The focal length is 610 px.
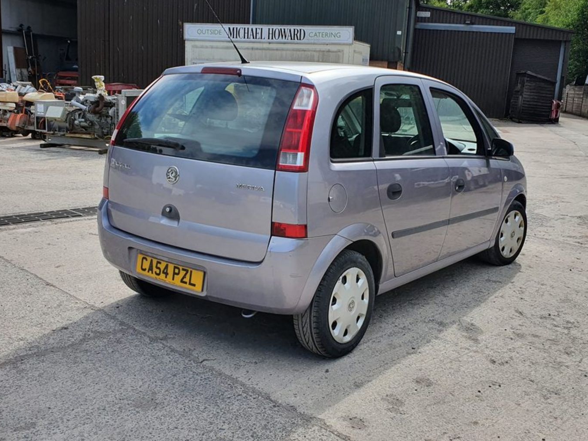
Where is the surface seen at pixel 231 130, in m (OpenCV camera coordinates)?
(-0.35, -0.50, 3.37)

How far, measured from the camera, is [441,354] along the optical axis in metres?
3.71

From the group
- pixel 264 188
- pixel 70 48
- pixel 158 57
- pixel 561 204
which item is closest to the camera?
pixel 264 188

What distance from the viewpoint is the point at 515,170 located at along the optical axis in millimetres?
5379

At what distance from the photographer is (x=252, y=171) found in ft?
10.5

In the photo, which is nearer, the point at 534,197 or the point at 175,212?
the point at 175,212

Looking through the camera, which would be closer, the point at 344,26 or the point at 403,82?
the point at 403,82

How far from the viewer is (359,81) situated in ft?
12.1

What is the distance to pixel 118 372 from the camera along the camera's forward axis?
10.7 ft

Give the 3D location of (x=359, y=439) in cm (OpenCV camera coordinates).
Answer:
(29, 98, 277)

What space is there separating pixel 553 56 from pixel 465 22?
4.63 metres

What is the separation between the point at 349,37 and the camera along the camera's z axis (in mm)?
15860

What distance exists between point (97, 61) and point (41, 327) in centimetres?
2001

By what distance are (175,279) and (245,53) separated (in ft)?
45.3

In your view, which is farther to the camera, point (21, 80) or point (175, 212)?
point (21, 80)

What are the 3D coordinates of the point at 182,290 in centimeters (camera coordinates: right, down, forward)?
(-63, 40, 349)

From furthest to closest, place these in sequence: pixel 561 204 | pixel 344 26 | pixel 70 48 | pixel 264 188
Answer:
1. pixel 70 48
2. pixel 344 26
3. pixel 561 204
4. pixel 264 188

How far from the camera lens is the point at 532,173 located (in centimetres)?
1191

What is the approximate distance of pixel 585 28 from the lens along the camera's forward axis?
129ft

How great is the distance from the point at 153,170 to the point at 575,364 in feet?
8.88

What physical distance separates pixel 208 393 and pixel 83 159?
345 inches

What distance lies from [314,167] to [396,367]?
4.11 ft

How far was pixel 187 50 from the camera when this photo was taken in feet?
52.8
